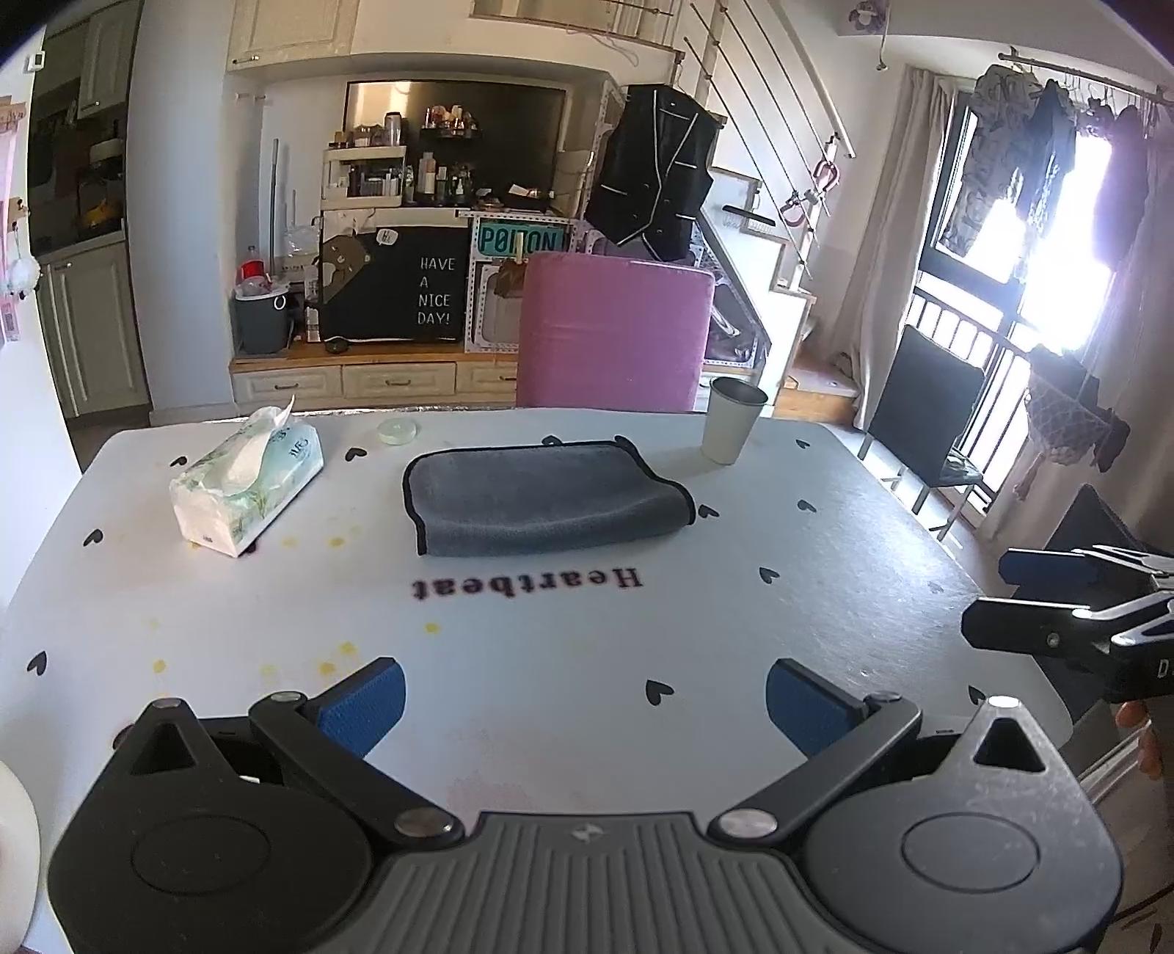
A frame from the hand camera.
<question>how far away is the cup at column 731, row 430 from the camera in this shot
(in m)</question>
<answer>0.705 meters, roughly.</answer>
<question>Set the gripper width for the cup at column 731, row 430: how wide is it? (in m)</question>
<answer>My estimate is 0.064 meters.</answer>
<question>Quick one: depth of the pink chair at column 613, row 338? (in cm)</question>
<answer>It's 196.6 centimeters away.</answer>
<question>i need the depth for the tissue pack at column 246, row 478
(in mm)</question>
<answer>465 millimeters or so.</answer>
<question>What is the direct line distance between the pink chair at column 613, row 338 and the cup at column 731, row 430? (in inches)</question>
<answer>It's about 55.1 inches.</answer>
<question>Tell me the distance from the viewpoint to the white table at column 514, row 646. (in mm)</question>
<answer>Somewhere near 449 millimeters.</answer>
